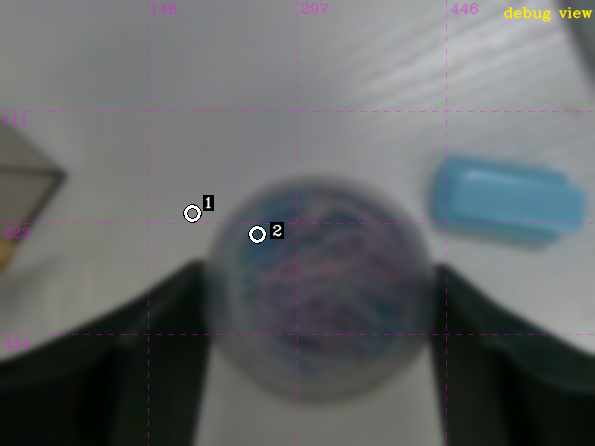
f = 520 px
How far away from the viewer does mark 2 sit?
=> 13.5 cm
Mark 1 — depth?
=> 19.2 cm
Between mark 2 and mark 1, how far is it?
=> 6.3 cm
